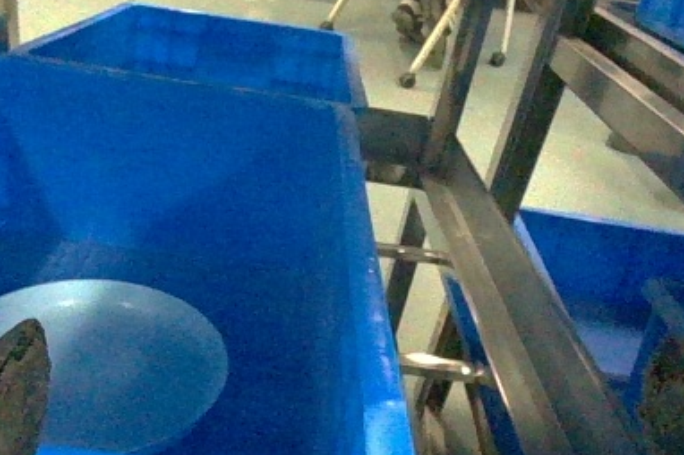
The fingertips would draw level with the tray at (83, 360) after a forward move of 28.7 cm.
Judging by the wrist camera, the tool tip reaches alignment with the tray at (83, 360) by moving down.
To center on the tray at (83, 360), the arm must translate left.
